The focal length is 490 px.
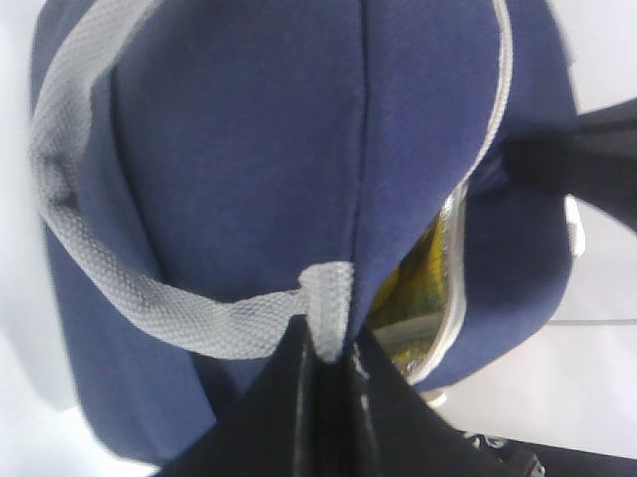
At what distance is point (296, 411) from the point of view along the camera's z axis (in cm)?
7.7

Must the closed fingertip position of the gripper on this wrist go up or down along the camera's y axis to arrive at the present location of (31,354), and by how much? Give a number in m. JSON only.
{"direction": "down", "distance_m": 0.036}

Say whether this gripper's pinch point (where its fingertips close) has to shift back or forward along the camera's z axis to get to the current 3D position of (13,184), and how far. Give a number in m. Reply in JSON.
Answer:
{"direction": "forward", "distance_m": 0.126}

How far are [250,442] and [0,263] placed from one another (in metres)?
0.229

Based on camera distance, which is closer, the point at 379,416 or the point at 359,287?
the point at 379,416

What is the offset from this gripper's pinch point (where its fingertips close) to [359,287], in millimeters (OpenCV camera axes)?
(7, -17, -12)

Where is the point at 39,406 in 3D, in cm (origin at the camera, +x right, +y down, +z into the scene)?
(-14.3, 9.5, 25.4)

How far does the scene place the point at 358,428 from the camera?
0.242 feet

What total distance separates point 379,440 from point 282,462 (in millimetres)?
14

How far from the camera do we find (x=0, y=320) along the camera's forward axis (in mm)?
243

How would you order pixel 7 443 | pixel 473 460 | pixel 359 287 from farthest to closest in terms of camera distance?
pixel 7 443 > pixel 359 287 > pixel 473 460

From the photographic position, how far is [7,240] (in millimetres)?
246

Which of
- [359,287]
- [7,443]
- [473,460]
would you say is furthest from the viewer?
[7,443]

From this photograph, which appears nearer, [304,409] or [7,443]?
[304,409]

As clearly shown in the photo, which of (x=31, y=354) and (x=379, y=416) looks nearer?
(x=379, y=416)

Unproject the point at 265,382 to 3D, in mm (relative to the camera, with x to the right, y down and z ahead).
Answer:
(-9, 28, 86)

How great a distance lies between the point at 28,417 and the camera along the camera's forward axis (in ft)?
0.820

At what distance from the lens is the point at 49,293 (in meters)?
0.260

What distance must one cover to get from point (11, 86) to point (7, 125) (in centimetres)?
2.0

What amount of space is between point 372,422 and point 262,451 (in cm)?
1.7

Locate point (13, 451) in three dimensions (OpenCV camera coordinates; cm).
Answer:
(-15.1, 11.4, 24.4)

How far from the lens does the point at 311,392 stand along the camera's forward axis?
0.086 m

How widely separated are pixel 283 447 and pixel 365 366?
28mm

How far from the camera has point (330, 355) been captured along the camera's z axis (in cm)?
10.2

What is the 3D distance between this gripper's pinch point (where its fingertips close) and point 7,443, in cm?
21.2

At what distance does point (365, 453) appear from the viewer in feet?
0.216

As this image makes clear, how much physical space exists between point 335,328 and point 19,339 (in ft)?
0.707
